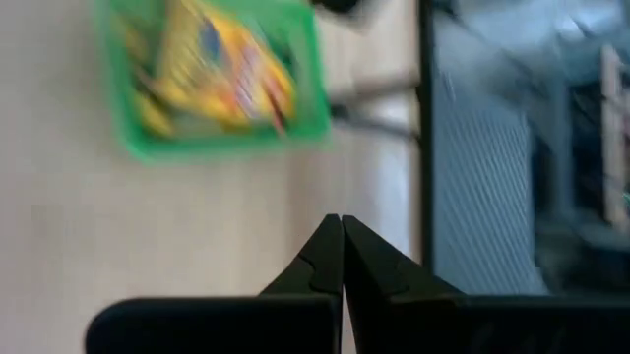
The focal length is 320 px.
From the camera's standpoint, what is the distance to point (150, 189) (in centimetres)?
22.5

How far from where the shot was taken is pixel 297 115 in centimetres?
28.2

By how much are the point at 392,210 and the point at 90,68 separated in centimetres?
34.5

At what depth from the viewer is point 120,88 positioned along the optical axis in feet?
0.700

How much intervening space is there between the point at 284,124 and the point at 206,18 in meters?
0.099

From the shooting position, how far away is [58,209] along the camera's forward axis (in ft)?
0.623

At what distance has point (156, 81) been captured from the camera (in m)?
0.224

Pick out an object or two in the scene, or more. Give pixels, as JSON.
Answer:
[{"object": "yellow crayon boxes", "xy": [220, 74]}]

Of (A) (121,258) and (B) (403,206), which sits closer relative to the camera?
(A) (121,258)

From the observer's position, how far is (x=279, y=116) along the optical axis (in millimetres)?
271

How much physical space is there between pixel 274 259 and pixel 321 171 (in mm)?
101

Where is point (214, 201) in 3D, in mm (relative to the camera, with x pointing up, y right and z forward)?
(-21, -79, 256)

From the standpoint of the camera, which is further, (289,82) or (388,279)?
(289,82)

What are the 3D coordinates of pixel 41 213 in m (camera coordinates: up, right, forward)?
(-0.023, -0.158, 0.185)

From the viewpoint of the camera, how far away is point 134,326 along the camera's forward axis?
0.033 m

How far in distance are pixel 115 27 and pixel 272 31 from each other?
0.114 metres

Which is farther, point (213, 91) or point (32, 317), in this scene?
point (213, 91)

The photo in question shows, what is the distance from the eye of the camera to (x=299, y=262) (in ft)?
0.234
